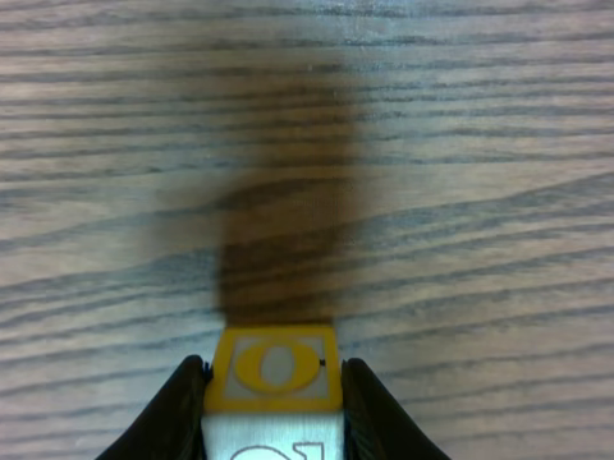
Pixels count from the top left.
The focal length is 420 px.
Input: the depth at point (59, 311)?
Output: ~10.9 centimeters
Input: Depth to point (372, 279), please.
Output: ~11.0 centimeters
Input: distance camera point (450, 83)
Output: ~9.7 centimeters
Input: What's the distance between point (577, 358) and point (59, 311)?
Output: ~14.4 centimeters
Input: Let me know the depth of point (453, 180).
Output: ~10.3 centimeters
